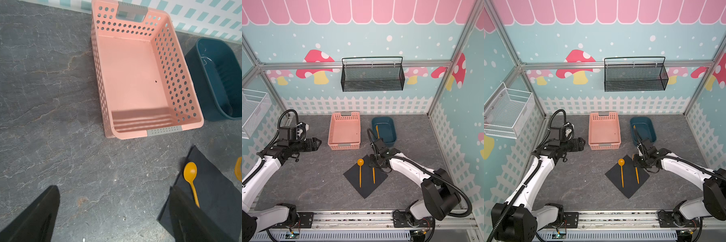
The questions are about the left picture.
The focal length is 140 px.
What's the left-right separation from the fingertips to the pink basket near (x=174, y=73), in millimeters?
Right 164 millimeters.
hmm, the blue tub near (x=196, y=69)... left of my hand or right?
Right.
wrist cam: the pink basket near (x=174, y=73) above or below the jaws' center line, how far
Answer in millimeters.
Up 25 millimeters.
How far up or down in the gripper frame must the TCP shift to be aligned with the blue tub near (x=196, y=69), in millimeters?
Up 29 millimeters.
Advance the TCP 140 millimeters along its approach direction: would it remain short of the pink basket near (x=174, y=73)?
Yes.
